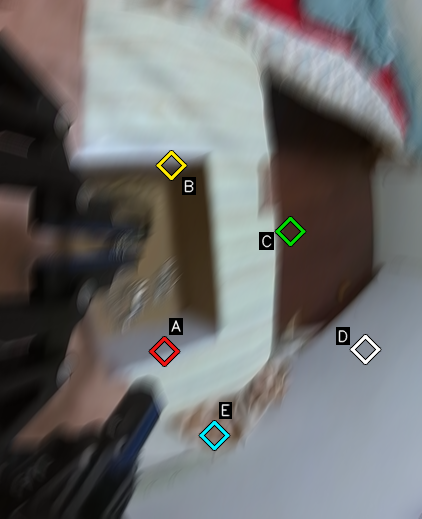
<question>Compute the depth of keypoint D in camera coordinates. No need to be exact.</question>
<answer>About 1.06 meters.</answer>
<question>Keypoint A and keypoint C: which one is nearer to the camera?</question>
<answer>Keypoint A, I think.</answer>
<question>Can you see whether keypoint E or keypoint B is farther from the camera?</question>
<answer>Looks like keypoint E.</answer>
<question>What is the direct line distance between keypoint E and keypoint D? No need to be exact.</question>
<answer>Somewhere around 0.92 meters.</answer>
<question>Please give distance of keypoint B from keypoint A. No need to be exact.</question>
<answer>The distance is about 0.18 meters.</answer>
